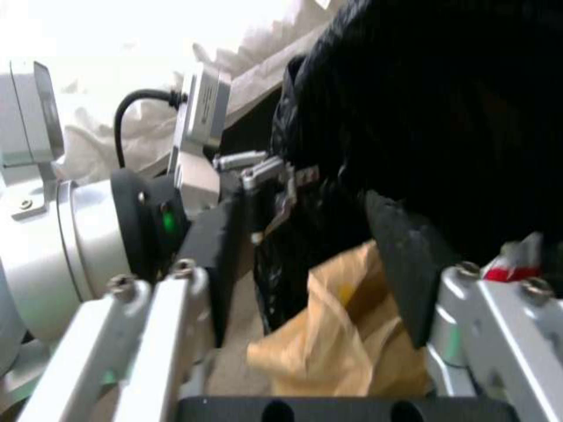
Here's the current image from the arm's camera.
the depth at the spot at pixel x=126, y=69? 48 centimeters
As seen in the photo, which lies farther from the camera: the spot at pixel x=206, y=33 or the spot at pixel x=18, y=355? The spot at pixel x=206, y=33
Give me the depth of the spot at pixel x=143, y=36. 49 centimeters
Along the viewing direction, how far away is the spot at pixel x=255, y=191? 24 centimeters
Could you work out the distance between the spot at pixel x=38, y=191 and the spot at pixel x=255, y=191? 15 centimeters
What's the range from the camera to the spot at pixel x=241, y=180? 23 centimeters
